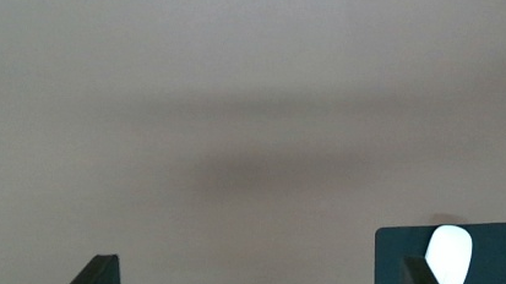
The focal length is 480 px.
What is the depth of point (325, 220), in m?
0.628
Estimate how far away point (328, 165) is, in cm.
61.3
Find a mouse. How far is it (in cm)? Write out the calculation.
Position in the image: (449, 254)
Endpoints: (425, 256), (469, 267)
Apparent size = √((469 − 425)² + (267 − 256)²) = 45 px
Real size ≈ 6.2 cm
Distance = focal length × real size / apparent size = 480 × 6.2 / 45 = 66.1 cm
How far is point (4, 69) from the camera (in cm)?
57.8
